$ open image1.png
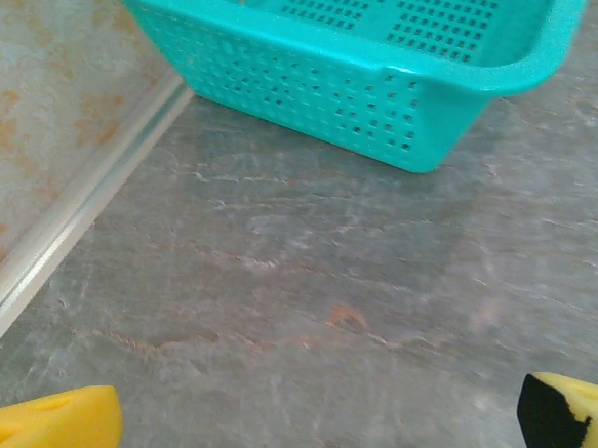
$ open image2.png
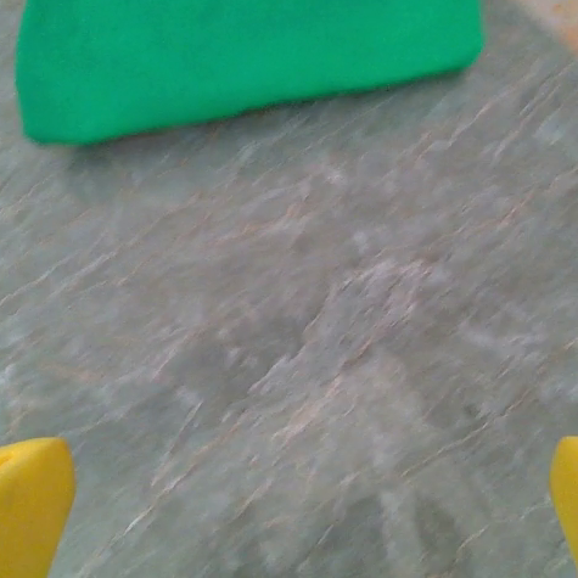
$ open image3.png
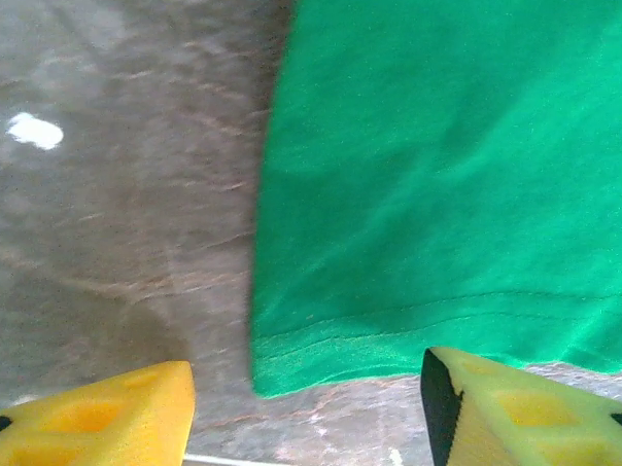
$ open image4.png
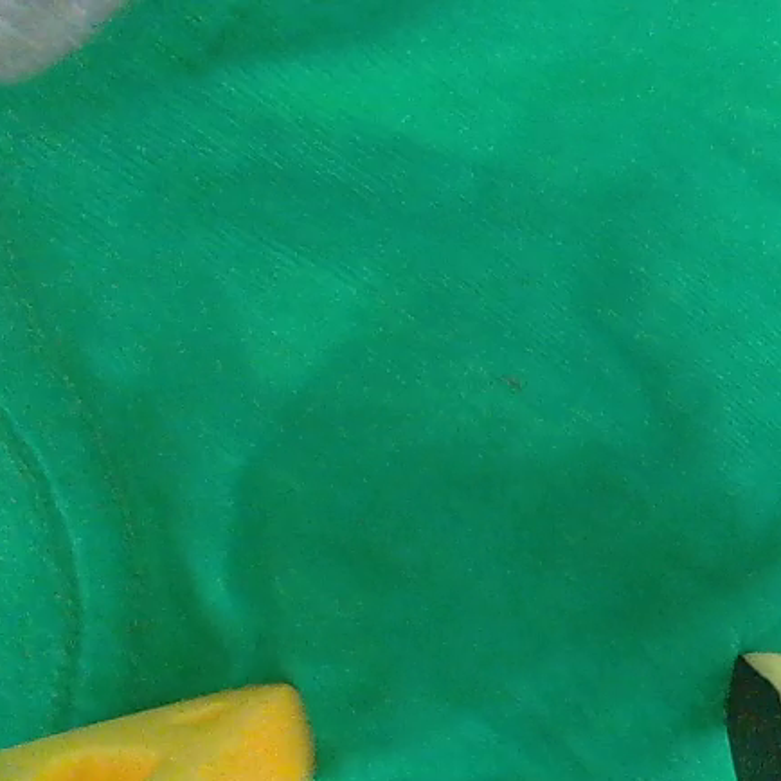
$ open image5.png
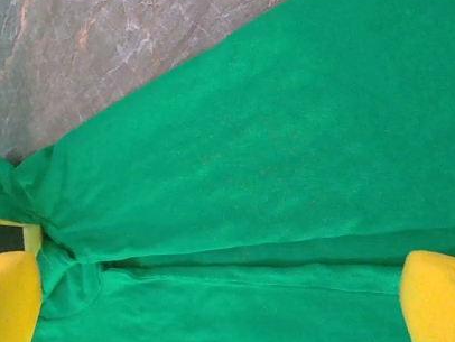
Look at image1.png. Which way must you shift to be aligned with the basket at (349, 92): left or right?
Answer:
right
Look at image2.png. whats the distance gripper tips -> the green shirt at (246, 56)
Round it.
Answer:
about 22cm
